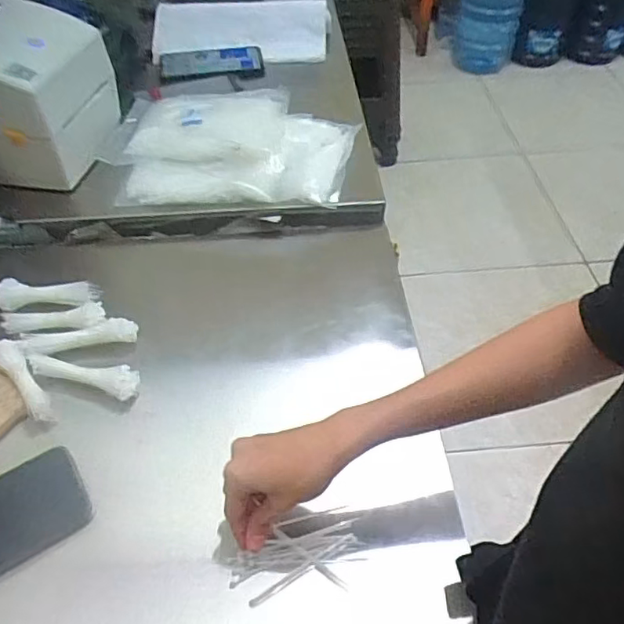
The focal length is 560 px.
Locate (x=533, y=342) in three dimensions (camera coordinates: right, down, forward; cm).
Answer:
(15.1, 2.1, 38.5)

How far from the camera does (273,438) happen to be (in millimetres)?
427

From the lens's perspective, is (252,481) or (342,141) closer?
(252,481)

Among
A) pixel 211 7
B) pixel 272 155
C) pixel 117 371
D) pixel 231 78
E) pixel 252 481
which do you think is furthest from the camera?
pixel 211 7

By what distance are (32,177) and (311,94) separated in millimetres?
632

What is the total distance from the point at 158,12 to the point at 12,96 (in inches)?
22.63

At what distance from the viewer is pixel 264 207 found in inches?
28.52

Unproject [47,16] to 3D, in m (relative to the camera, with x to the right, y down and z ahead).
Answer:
(-0.365, -0.408, 0.778)

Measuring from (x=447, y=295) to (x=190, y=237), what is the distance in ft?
4.090

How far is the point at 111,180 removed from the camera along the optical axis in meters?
0.778

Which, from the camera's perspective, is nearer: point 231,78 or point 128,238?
point 128,238

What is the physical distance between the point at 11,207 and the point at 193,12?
0.620 metres

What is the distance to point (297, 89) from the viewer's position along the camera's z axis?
3.747ft

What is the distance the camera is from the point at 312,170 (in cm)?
75.6

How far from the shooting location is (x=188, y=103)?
0.854m

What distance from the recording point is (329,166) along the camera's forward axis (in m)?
0.771

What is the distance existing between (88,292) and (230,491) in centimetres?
35.1

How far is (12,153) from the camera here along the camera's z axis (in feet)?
2.337

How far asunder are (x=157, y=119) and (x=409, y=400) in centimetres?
61.5

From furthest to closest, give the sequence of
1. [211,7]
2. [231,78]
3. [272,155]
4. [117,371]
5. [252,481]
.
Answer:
[211,7] > [231,78] > [272,155] > [117,371] > [252,481]

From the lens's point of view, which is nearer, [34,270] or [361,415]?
[361,415]

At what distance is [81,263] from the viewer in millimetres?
764

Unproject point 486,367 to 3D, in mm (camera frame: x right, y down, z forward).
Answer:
(121, 38, 390)
